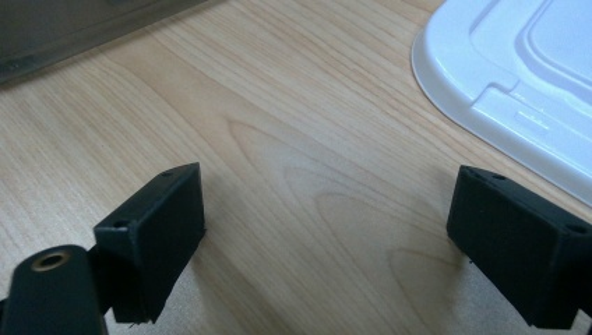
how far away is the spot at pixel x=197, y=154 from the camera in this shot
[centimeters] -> I'd say 11.4 centimeters.
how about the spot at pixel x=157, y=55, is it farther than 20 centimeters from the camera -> no
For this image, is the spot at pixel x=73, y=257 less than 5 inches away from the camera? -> yes
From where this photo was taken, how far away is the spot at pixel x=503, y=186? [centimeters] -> 7.3 centimeters.
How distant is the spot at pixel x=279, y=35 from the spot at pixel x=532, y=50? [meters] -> About 0.108 meters, straight-line.
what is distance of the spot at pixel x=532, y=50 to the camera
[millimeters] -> It's 124 millimeters away.
